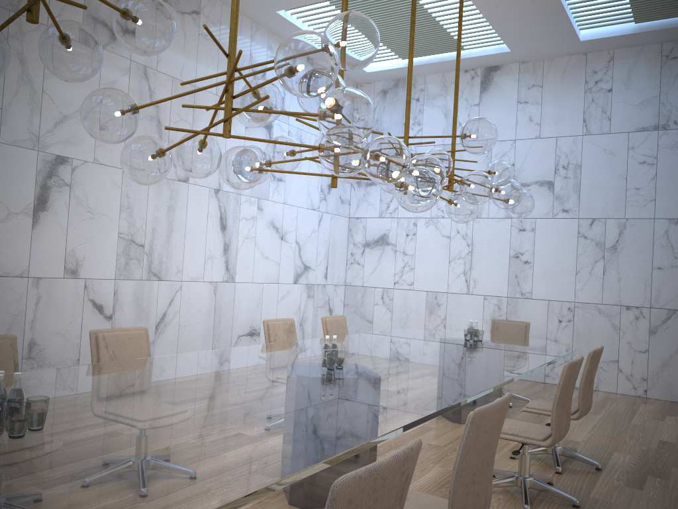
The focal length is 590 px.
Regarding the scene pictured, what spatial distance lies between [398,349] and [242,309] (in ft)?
12.4

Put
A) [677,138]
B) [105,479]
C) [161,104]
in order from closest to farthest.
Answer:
[105,479] < [161,104] < [677,138]

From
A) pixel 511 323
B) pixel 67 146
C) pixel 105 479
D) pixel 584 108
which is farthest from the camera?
pixel 584 108

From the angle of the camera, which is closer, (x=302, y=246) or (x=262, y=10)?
(x=262, y=10)

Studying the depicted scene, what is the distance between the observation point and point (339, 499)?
4.63 ft

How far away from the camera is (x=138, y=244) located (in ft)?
22.5

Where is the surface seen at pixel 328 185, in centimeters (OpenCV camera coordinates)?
(-19, -121, 1024)

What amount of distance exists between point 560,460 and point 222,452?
3.90 metres

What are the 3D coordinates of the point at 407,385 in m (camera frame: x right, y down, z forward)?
(0.41, 0.78, 3.52)

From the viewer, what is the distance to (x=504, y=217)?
9.36 metres

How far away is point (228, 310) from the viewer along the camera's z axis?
26.9 ft

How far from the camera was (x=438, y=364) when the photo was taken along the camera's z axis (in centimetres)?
442

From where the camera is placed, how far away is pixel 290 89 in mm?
2540

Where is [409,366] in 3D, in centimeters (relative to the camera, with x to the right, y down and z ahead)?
(51, 81, 424)

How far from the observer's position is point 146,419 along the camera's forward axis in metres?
2.41

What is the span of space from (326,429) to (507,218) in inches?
298

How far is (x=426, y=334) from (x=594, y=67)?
200 inches

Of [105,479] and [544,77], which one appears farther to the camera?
[544,77]

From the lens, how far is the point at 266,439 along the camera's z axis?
7.32 feet

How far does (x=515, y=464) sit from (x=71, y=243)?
4.81 meters

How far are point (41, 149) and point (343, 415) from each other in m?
4.68

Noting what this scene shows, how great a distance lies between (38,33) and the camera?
5.76m
